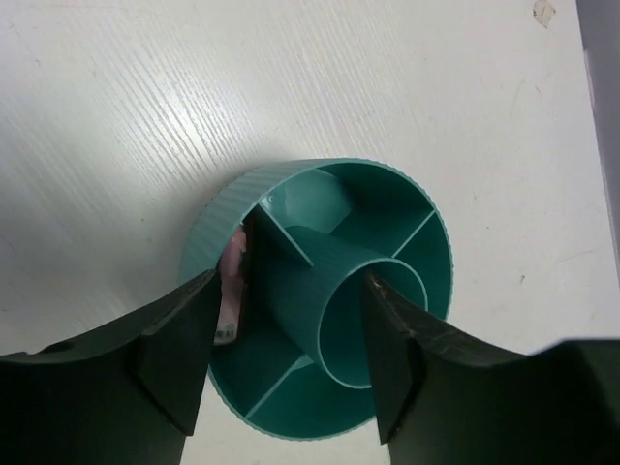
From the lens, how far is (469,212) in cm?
35.7

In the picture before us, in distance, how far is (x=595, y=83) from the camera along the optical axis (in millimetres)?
420

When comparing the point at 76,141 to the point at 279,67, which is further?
the point at 279,67

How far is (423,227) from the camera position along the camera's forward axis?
0.718 feet

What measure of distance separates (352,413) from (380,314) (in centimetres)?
14.1

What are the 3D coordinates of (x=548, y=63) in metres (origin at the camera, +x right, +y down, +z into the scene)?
(0.244, -0.171, 0.373)

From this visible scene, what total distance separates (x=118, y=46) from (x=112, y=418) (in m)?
0.210

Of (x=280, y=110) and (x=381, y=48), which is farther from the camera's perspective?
(x=381, y=48)

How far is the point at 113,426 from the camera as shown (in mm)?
69

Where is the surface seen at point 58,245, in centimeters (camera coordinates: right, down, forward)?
(-13.8, 0.5, 21.4)

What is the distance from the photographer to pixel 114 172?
8.66 inches

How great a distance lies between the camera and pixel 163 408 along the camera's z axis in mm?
90

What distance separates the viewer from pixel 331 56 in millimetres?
268

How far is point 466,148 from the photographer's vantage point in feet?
1.119

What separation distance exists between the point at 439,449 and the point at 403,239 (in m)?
0.148

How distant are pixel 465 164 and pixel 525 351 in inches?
9.70

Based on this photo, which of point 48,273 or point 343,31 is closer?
point 48,273

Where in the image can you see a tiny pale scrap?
[544,11]
